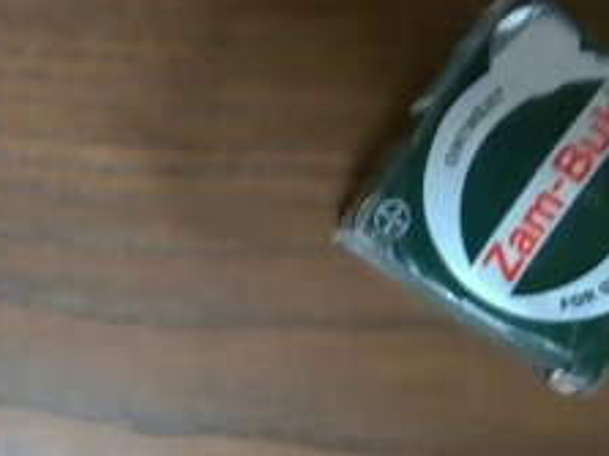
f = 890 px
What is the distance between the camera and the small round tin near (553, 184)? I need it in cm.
Around 19.3 centimetres.
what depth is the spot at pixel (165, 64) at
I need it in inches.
Close to 8.2 inches.
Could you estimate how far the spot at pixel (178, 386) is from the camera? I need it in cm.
Its depth is about 20.7 centimetres.
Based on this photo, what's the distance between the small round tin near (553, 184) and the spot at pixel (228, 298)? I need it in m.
That's roughly 0.075 metres.
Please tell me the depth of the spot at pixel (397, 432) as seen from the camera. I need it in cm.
Maybe 21.3 centimetres.
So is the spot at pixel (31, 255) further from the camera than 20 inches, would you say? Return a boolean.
false
